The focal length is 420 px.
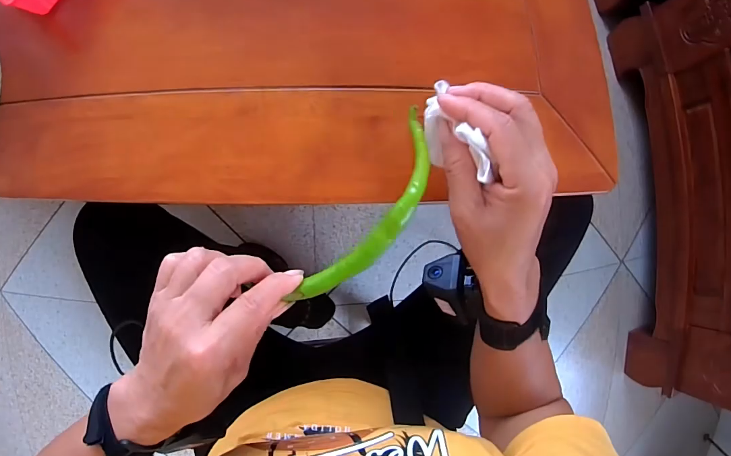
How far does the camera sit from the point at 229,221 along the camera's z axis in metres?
0.825

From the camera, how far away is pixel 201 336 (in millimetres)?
202

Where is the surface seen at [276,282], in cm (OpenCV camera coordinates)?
(-5.1, 3.3, 23.9)

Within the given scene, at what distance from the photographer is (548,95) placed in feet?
1.058

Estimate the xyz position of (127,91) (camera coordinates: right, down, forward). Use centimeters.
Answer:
(-18.0, -10.1, 26.7)

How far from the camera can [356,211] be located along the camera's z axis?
850mm

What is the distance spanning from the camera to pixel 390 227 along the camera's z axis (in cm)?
24.2

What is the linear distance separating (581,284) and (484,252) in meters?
0.928

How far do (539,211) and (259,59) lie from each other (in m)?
0.222

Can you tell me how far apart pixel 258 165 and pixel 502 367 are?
0.889 ft

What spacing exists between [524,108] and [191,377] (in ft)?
0.784

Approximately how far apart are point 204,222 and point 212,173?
0.552 m

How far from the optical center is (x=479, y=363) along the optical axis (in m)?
0.363

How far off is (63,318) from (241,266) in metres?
0.824

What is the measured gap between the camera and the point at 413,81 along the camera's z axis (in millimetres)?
303

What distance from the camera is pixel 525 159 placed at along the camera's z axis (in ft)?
0.697

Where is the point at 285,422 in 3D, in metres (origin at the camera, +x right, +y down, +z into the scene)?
(-0.068, 0.190, 0.363)

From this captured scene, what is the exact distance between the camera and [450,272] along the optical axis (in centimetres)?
31.3
